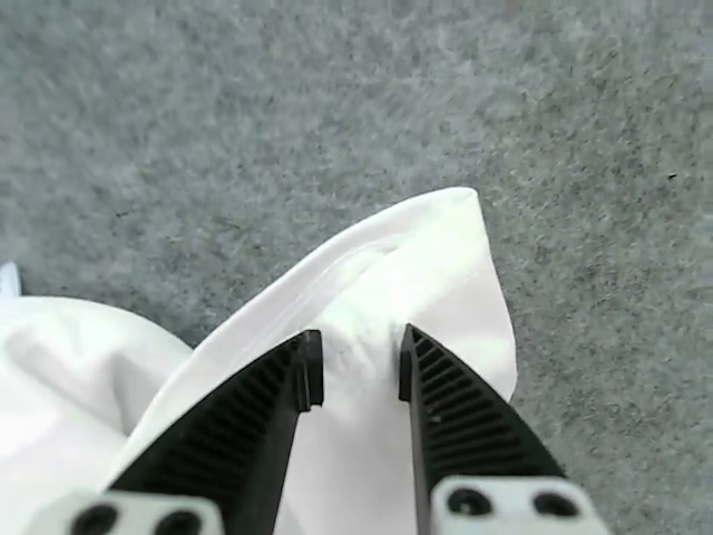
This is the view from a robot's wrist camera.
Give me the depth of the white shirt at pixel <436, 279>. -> 12.7 centimetres
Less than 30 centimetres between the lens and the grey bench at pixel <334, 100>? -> yes
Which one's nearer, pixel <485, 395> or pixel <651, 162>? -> pixel <485, 395>
